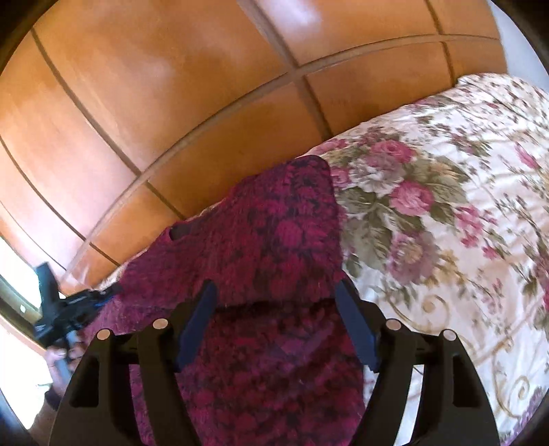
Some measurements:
Out of the surface at (x=109, y=247) and the surface at (x=118, y=142), which is closer in?
surface at (x=118, y=142)

Give the depth of the surface at (x=421, y=283) relative to the camera. In m, please.
0.152

Not the pixel distance, the real one: how far is the surface at (x=338, y=341) from the surface at (x=118, y=142)? In m, please.
0.519

The surface at (x=338, y=341) and the surface at (x=284, y=203): which of them is farther from the lens?
surface at (x=284, y=203)

Going by depth from the camera, is the surface at (x=295, y=388) the nearer one relative to the surface at (x=418, y=195)? Reply YES or NO.
YES.

